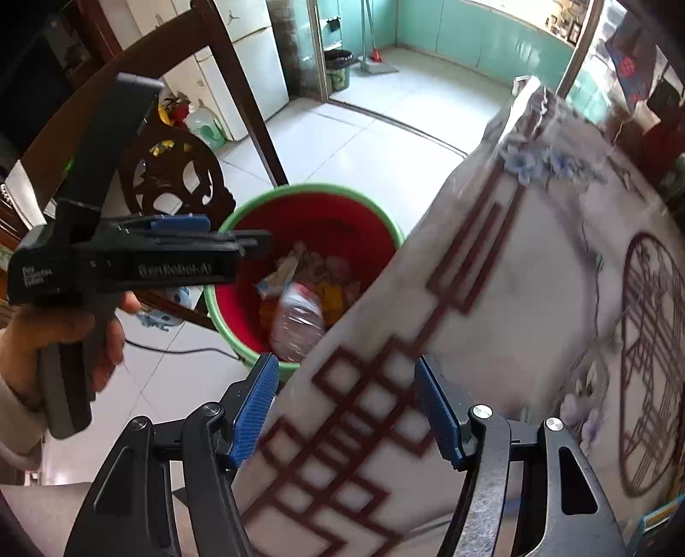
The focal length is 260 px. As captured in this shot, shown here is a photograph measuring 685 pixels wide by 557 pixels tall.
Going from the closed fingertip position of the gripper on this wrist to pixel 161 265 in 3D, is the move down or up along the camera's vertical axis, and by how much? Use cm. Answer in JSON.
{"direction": "up", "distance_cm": 4.6}

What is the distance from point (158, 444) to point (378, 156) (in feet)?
4.455

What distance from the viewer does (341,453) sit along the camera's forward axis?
16.1cm

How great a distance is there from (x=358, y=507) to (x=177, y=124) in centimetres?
187.8

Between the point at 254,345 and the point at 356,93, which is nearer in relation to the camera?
the point at 254,345

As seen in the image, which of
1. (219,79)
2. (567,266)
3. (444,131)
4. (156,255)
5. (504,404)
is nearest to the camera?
(156,255)

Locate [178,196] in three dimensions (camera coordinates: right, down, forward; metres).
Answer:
(-0.258, -0.145, 0.338)

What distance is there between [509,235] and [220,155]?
159.2cm

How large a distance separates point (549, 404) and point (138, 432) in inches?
10.43

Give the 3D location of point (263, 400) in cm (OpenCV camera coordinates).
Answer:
(-3.1, 4.4, 9.4)

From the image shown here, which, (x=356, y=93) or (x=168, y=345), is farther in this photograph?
(x=356, y=93)

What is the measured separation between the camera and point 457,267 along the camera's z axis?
0.655 ft

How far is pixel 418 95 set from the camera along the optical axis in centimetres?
138.3

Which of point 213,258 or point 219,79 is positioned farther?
point 219,79

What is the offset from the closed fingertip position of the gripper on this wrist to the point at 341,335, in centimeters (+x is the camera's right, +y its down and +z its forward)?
(-0.3, 0.0, 7.5)

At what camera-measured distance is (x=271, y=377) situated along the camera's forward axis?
0.343 ft

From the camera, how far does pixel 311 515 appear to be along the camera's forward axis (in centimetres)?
14.4

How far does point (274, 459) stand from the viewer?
0.161m

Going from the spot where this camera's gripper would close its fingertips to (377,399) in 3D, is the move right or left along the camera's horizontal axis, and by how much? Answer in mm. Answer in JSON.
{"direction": "right", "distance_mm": 23}

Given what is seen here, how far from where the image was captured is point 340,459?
0.524ft

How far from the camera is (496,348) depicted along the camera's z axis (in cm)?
17.7

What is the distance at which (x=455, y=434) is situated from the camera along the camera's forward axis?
67mm

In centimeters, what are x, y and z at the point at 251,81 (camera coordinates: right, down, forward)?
(-51.4, -115.7, 106.4)

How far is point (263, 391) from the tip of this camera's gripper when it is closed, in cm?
4.8

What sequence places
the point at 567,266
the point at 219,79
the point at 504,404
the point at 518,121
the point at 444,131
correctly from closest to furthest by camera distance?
1. the point at 504,404
2. the point at 567,266
3. the point at 518,121
4. the point at 219,79
5. the point at 444,131

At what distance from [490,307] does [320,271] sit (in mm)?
317

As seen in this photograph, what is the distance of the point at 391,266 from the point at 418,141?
4.278ft
